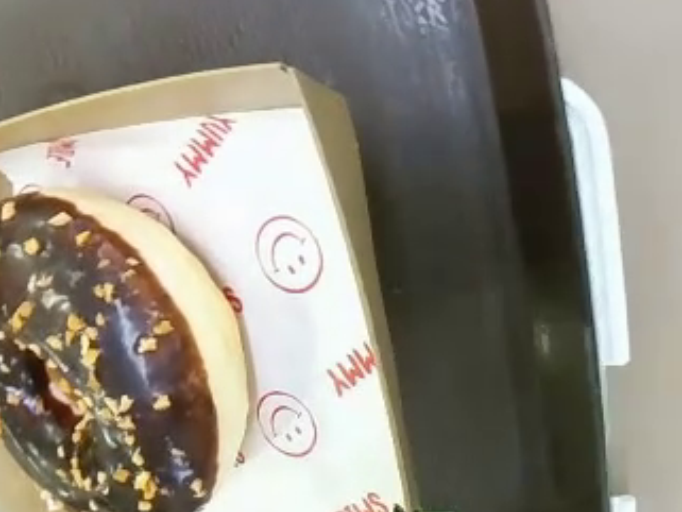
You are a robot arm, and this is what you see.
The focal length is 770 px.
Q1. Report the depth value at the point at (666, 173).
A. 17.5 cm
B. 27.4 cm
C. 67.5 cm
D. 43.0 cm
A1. D. 43.0 cm

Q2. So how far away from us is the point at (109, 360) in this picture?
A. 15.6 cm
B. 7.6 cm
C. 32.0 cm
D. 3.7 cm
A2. A. 15.6 cm

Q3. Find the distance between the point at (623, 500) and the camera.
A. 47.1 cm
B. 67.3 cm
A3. A. 47.1 cm

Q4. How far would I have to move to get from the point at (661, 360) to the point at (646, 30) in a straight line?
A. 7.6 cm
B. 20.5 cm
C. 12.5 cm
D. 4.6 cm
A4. B. 20.5 cm

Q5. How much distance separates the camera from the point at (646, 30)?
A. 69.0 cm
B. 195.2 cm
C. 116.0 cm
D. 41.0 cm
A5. D. 41.0 cm

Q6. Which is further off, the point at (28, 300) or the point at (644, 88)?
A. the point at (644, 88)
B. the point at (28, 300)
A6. A. the point at (644, 88)

